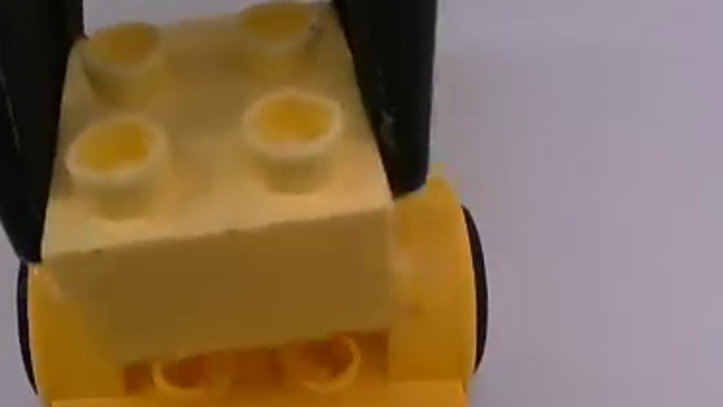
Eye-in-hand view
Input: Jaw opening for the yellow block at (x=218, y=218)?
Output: 32 millimeters
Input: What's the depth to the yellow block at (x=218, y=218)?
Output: 72 millimeters
